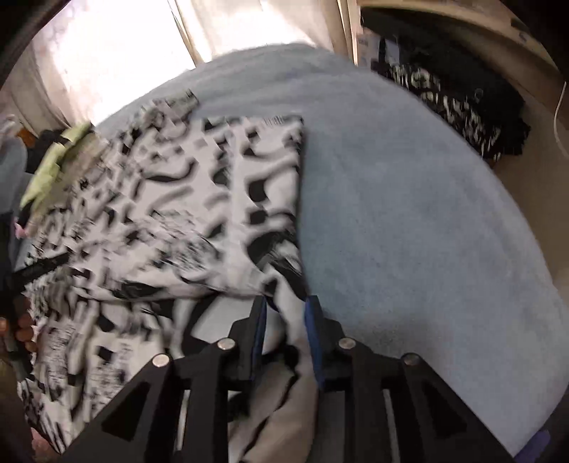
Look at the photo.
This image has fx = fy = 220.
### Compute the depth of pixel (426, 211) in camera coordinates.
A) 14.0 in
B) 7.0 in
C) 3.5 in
B

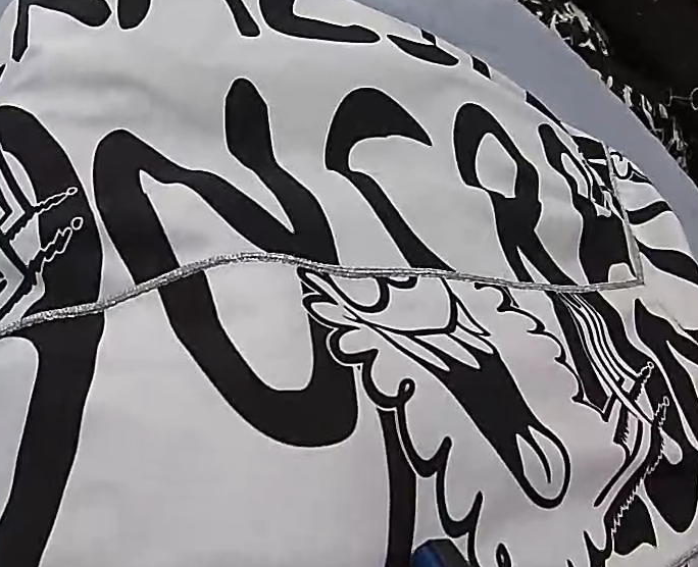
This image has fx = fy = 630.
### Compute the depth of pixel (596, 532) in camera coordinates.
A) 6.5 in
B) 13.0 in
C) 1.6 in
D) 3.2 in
A

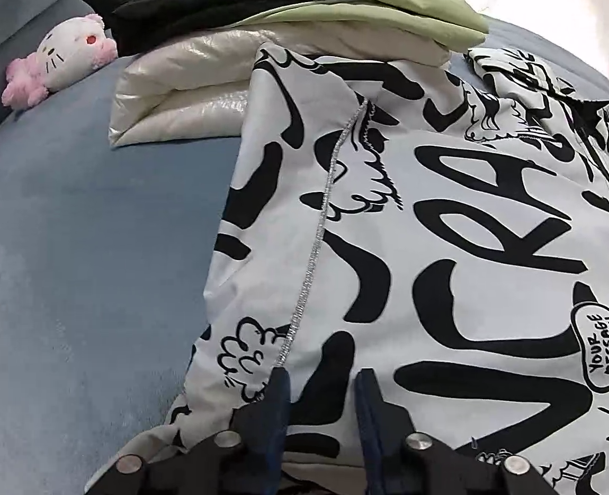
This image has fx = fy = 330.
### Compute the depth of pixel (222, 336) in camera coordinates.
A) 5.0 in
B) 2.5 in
A

